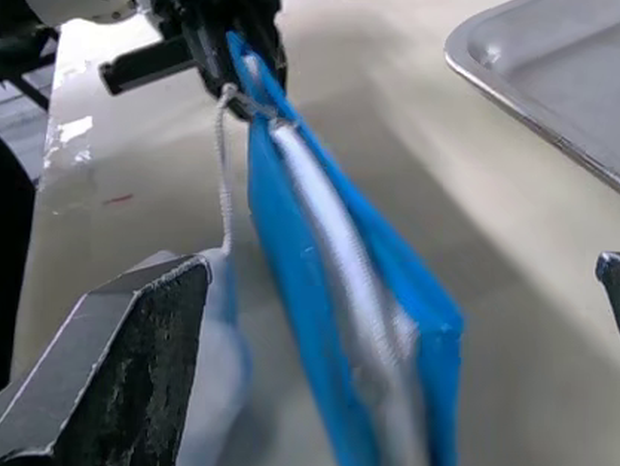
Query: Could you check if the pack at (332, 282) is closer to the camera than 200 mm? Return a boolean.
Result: true
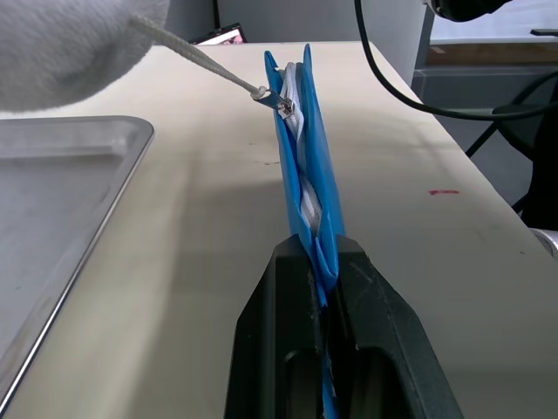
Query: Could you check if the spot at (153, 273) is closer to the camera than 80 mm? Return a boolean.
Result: false
